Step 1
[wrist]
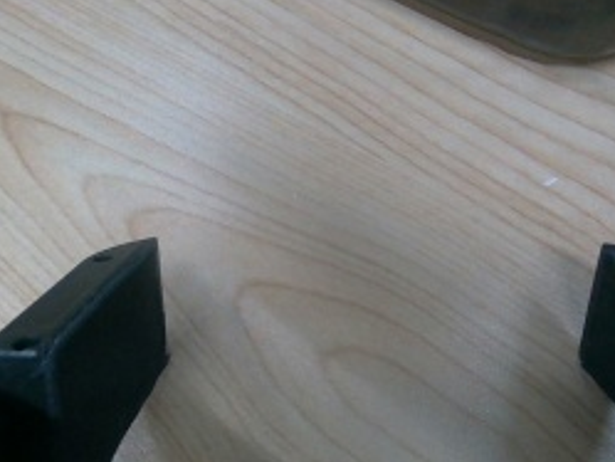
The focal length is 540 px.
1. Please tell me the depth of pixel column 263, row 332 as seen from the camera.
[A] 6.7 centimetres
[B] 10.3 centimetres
B
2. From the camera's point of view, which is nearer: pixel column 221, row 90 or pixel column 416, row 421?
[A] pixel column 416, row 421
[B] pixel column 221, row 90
A
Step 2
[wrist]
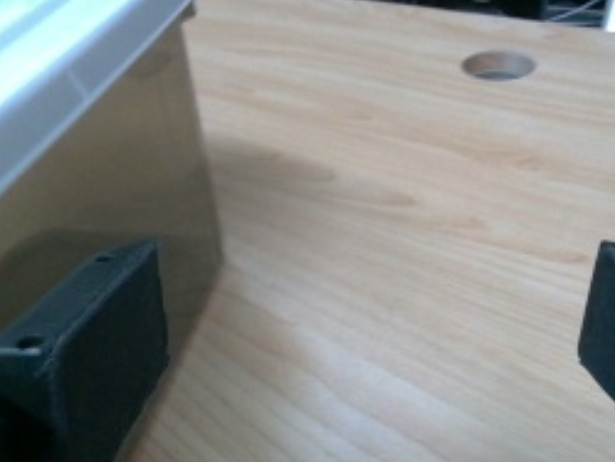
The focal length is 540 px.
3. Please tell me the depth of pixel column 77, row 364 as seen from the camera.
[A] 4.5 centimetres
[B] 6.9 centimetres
B
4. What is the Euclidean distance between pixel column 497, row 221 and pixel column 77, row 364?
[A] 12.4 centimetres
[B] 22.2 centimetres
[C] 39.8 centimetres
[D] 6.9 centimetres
B
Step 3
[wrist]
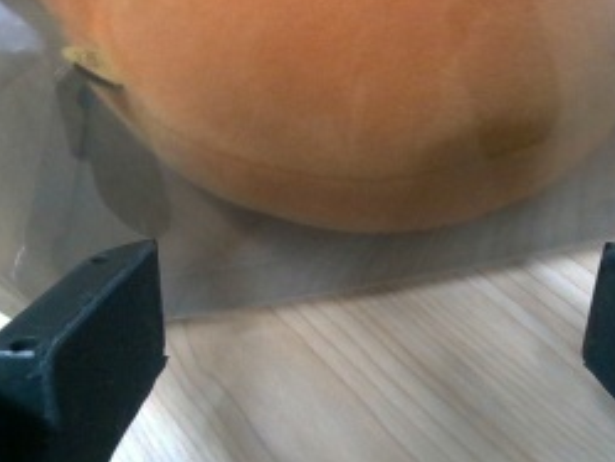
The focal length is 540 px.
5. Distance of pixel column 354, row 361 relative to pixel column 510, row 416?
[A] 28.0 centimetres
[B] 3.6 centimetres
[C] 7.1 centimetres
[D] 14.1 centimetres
B
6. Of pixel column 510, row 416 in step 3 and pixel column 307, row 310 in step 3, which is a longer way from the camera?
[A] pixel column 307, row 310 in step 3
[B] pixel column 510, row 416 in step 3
A
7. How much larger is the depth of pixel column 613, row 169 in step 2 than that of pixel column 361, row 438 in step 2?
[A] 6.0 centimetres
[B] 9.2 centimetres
B
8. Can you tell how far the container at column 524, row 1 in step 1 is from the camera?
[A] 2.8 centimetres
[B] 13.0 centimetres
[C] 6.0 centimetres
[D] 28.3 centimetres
B
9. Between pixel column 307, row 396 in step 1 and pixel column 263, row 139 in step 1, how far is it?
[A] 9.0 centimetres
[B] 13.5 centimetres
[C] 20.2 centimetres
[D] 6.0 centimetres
D
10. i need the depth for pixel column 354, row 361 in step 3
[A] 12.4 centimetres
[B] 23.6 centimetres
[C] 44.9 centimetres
A
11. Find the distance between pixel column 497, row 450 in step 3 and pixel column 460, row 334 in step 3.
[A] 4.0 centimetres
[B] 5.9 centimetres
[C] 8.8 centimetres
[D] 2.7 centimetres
D
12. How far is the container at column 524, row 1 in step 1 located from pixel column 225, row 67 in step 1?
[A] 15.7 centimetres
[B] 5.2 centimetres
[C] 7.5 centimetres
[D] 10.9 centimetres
C
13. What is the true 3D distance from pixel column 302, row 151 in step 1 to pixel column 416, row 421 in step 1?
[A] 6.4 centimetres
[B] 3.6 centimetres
A
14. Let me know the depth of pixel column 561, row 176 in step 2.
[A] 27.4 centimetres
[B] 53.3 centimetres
A
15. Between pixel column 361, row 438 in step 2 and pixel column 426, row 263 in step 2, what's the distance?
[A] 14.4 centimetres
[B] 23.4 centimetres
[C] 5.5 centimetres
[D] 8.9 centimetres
D
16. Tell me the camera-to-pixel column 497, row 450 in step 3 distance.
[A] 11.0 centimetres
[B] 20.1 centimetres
A
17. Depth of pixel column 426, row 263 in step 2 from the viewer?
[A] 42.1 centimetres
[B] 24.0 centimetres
B
